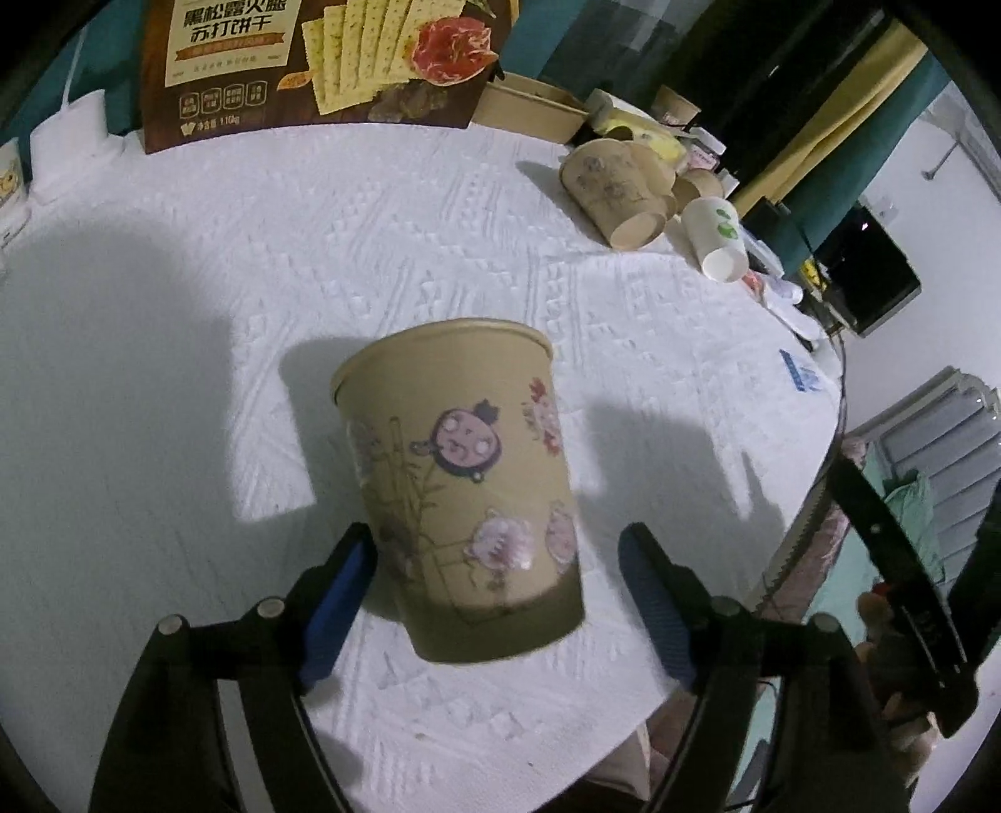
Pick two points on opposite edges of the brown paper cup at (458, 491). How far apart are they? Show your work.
Actual size ≈ 5.6 cm
Opposite edges: (365, 506), (566, 475)
Apparent size = √((566 − 365)² + (506 − 475)²) = 203 px
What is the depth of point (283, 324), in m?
0.154
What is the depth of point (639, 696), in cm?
13.8
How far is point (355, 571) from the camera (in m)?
0.095
